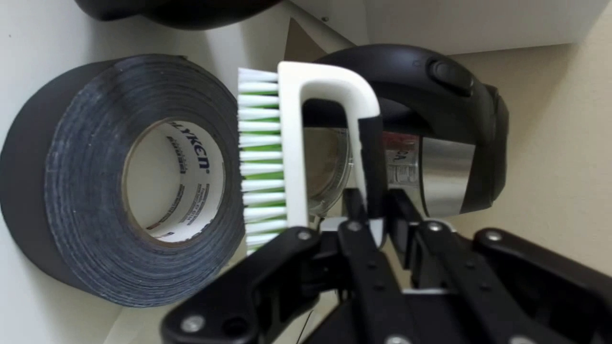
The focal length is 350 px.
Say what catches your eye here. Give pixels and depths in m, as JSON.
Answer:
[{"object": "tape", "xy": [100, 177], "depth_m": 0.178}, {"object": "brush", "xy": [293, 148], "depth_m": 0.154}]

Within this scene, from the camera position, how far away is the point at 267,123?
15.6 cm

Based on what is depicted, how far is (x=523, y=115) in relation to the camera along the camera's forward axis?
1.898ft

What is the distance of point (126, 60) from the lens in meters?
0.186

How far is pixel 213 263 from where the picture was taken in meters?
0.252

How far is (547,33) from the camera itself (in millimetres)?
516

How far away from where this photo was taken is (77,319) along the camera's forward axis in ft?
0.710

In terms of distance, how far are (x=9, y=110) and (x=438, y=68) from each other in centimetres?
24.3

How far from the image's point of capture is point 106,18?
16.5 centimetres

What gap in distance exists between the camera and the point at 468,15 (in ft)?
1.677

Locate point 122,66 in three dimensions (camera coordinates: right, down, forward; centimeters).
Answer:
(-9.7, -5.6, 18.4)

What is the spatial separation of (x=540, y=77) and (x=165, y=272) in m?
0.608

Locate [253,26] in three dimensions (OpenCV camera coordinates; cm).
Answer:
(-5.5, -14.6, 34.7)

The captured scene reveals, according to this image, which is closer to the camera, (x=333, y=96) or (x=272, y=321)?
(x=272, y=321)

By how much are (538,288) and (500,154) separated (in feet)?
0.627

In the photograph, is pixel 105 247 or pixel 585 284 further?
pixel 105 247

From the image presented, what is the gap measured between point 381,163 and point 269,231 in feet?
0.198

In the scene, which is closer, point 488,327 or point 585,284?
point 488,327
